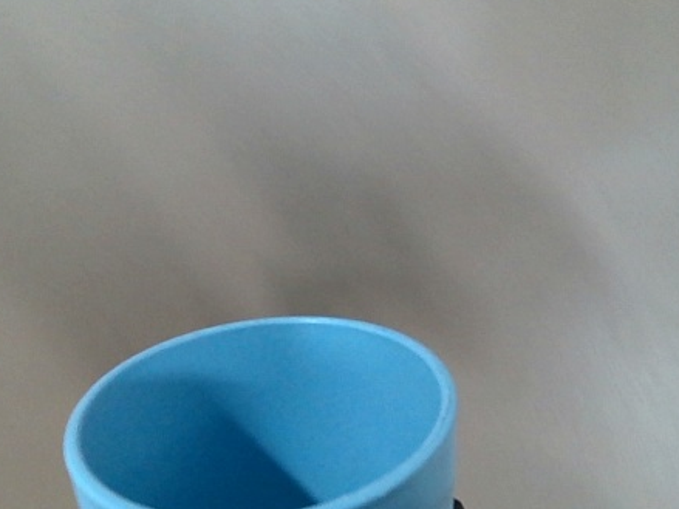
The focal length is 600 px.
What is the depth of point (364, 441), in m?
0.154
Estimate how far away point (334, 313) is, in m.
0.288
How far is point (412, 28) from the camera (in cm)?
27.2
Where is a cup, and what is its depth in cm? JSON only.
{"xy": [260, 464], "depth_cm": 16.2}
